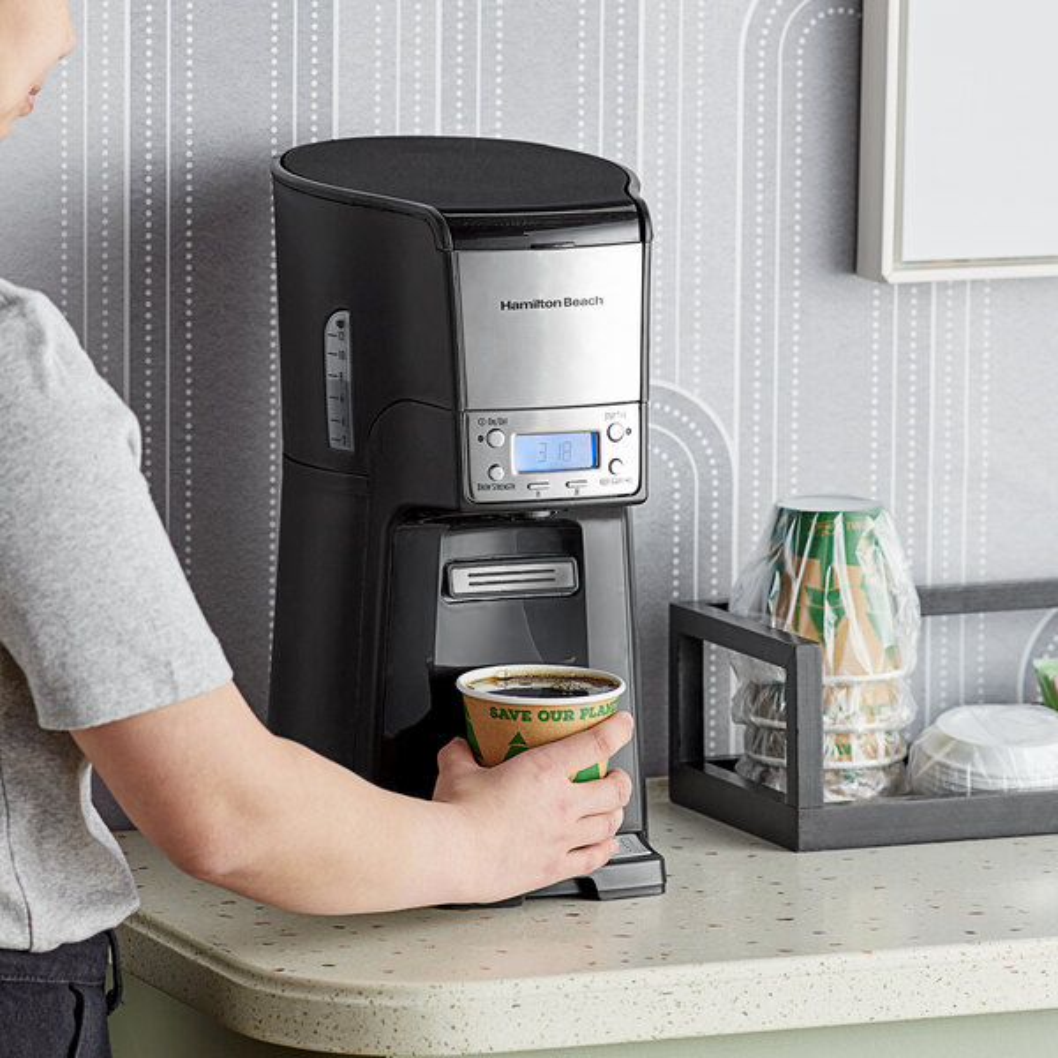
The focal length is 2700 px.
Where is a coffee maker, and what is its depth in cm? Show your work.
Pixel: (455, 443)
Opposite edges: (461, 141), (551, 893)
Span in the image = √((551 - 461)² + (893 - 141)²) = 757 px
True span ≈ 38.6 cm
Depth = focal length · true span / span in the image = 2700 · 38.6 / 757 = 137.7 cm
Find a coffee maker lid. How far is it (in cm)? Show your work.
Pixel: (464, 171)
Opposite edges: (284, 157), (633, 186)
Span in the image = √((633 - 284)² + (186 - 157)²) = 350 px
True span ≈ 18.2 cm
Depth = focal length · true span / span in the image = 2700 · 18.2 / 350 = 140.4 cm
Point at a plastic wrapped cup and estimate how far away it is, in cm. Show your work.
Pixel: (836, 586)
Opposite edges: (776, 505), (901, 672)
Span in the image = √((901 - 776)² + (672 - 505)²) = 209 px
True span ≈ 11.6 cm
Depth = focal length · true span / span in the image = 2700 · 11.6 / 209 = 149.9 cm
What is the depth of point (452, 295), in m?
1.314
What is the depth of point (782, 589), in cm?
151.4
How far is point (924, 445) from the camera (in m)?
1.650
